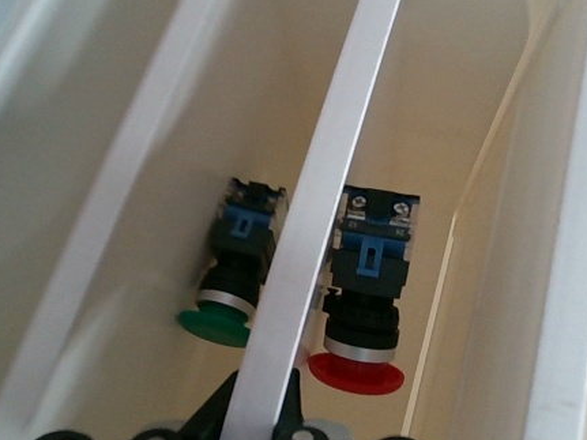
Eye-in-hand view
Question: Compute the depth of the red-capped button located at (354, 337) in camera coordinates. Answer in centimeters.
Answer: 21.6

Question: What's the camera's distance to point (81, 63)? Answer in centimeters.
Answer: 22.4

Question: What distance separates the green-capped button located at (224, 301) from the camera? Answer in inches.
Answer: 9.5

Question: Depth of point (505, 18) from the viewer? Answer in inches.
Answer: 9.0

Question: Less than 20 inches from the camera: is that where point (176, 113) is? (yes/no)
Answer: yes

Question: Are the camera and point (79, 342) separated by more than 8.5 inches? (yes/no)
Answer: no

